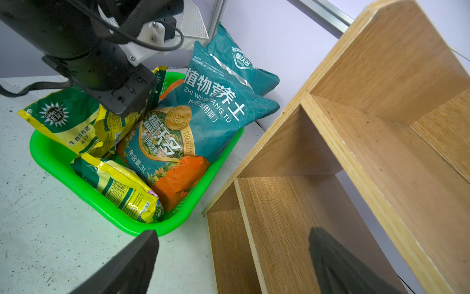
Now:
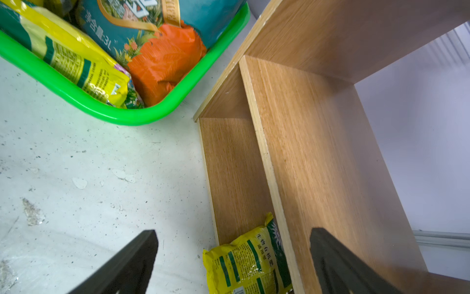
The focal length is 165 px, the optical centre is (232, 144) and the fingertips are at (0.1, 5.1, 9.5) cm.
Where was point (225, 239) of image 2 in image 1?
out of view
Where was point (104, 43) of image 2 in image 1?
[140, 169]
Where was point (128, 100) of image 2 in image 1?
[154, 213]
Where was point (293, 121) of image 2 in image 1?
[279, 225]
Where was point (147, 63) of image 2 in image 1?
[169, 181]
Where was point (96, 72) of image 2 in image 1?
[135, 194]
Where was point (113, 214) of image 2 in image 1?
out of view
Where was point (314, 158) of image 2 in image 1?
[302, 258]
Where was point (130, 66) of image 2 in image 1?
[157, 183]
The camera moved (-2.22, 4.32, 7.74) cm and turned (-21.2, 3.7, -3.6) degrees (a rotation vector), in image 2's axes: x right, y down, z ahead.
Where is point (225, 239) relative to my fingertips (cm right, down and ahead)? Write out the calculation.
Same point in image 1: out of view, so can't triangulate
Depth ≈ 27.1 cm
Right of the camera ≈ -1.2 cm
Down from the camera ≈ 14.6 cm
Offset = (right, down, depth) - fingertips = (-1.2, 14.6, 27.1) - (0.1, 5.1, 9.5) = (-1.3, 9.5, 17.6) cm
Between the fingers? no
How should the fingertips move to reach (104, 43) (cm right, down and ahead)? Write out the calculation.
Same point in image 1: (140, 169)
Lens distortion: small, but non-square pixels can throw off triangulation
Depth ≈ 20.8 cm
Right of the camera ≈ -16.1 cm
Down from the camera ≈ -11.9 cm
Offset = (right, down, depth) - fingertips = (-16.1, -11.9, 20.8) - (0.1, 5.1, 9.5) = (-16.2, -17.0, 11.3) cm
Between the fingers? no
